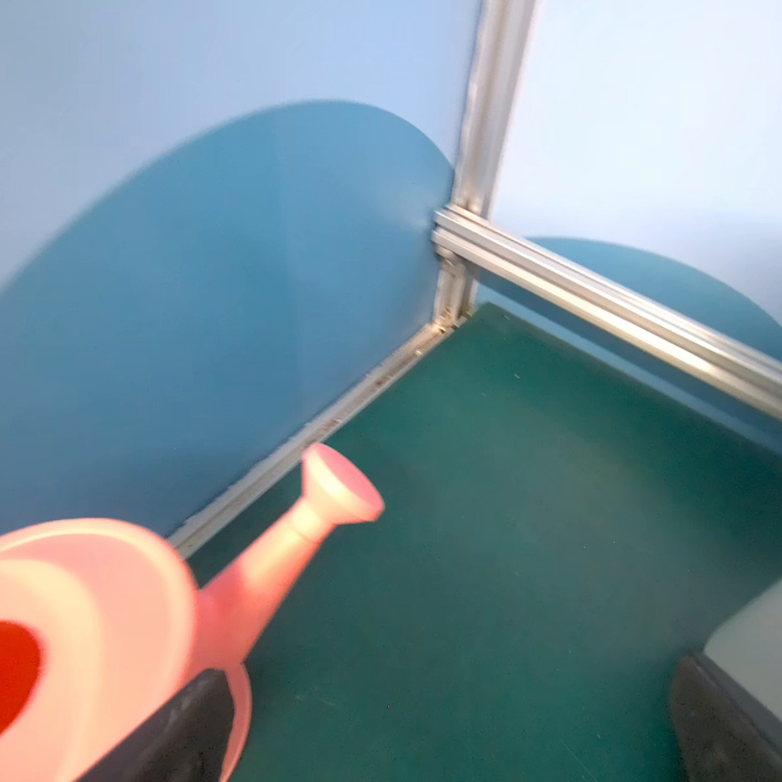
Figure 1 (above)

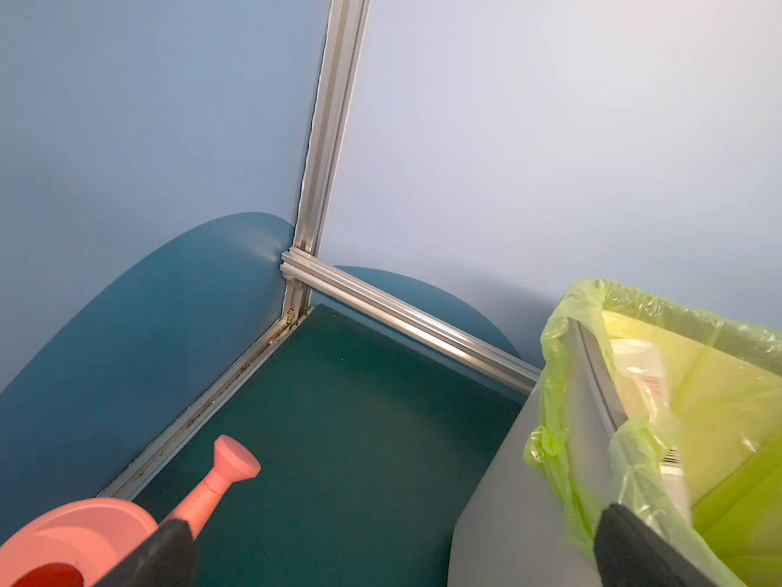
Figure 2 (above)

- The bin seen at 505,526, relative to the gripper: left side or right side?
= right
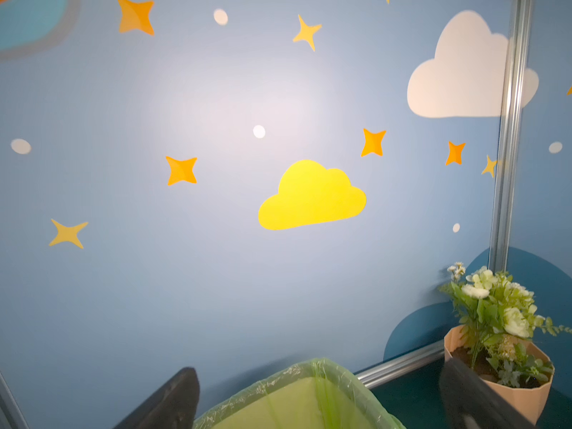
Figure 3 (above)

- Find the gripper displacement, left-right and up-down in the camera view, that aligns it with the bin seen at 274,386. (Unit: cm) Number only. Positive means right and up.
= (-5.8, -26.2)
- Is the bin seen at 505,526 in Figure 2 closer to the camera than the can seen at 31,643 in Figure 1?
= no
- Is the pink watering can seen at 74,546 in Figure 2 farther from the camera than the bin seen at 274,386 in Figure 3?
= no
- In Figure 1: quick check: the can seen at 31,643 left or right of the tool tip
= left
